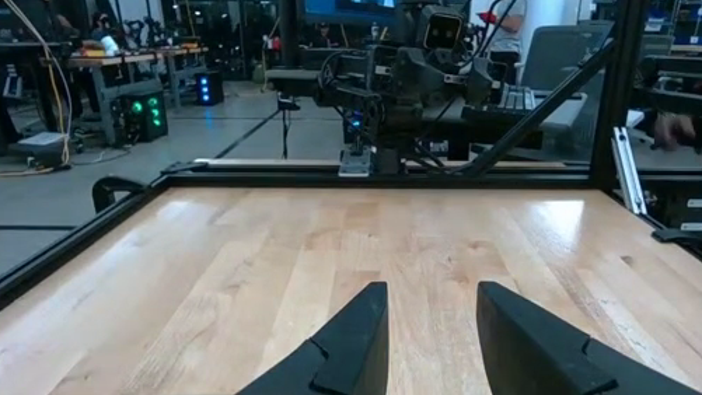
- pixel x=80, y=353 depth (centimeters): 36.9
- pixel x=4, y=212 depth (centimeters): 294.1
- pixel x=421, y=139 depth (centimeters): 77.5
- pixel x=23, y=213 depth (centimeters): 291.4
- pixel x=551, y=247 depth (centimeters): 52.3
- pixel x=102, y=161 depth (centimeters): 394.0
